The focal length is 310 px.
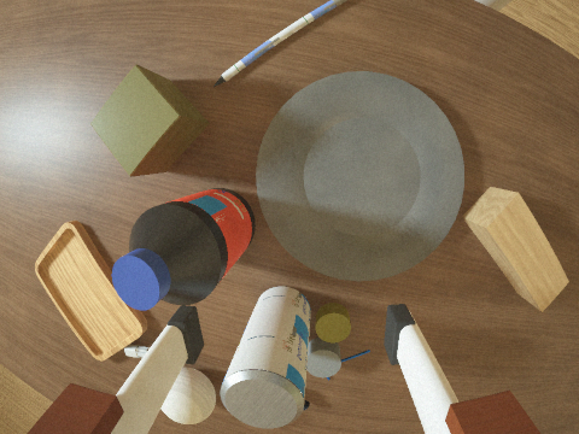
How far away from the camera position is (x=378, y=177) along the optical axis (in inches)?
10.25

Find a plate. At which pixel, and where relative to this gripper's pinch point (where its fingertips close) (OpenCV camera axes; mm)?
(360, 176), offset (60, -82, 136)

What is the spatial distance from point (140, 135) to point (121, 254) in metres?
0.154

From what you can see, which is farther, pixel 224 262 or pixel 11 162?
pixel 11 162

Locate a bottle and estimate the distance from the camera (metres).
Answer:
(183, 248), 0.166 metres

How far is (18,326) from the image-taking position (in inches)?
14.17

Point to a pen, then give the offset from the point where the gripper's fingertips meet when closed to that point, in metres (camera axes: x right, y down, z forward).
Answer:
(278, 39), offset (-0.013, -0.203, 0.117)

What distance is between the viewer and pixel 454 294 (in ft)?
0.909

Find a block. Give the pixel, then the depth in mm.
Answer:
[518, 245], 213 mm

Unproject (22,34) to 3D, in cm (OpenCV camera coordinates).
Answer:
(-38.4, -25.3, 27.1)

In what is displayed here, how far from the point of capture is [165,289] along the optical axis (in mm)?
150

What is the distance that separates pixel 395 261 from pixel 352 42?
200mm

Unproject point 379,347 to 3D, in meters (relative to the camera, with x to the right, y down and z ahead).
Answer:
(0.092, 0.137, 0.296)

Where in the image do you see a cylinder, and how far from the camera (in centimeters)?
(333, 322), 27.1 centimeters

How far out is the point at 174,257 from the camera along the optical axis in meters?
0.161

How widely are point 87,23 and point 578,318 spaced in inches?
28.13

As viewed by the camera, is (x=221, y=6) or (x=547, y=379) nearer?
(x=221, y=6)

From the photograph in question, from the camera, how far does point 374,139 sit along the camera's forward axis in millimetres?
255

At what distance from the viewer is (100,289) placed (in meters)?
0.315

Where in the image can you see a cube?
(147, 123)

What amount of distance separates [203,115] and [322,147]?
11.4 cm

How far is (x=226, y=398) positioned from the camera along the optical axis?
167mm

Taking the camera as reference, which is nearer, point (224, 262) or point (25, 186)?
point (224, 262)
